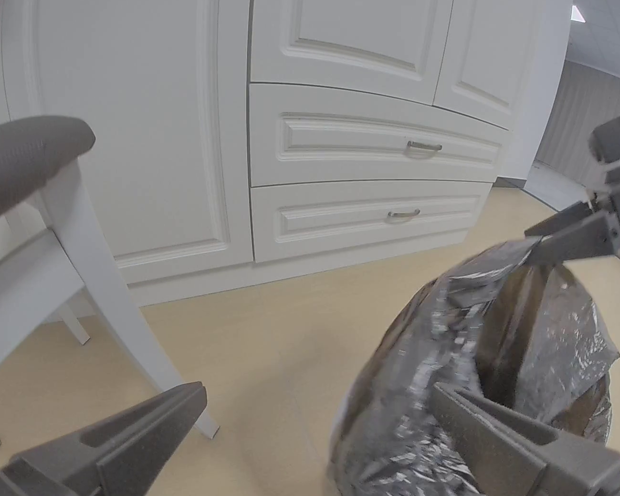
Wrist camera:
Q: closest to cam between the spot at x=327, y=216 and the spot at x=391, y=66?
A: The spot at x=391, y=66.
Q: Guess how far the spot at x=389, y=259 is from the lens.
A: ~74.5 cm.
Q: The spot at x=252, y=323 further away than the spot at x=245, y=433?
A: Yes.
